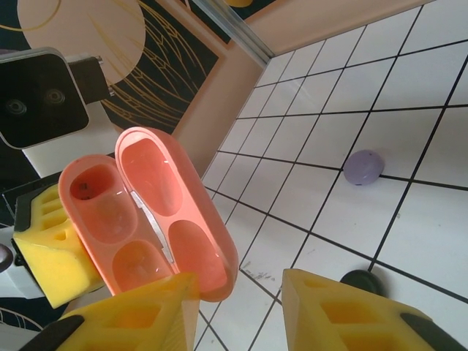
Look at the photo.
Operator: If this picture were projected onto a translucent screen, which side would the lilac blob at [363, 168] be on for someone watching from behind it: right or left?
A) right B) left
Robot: B) left
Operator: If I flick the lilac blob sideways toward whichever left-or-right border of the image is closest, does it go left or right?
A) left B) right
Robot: B) right
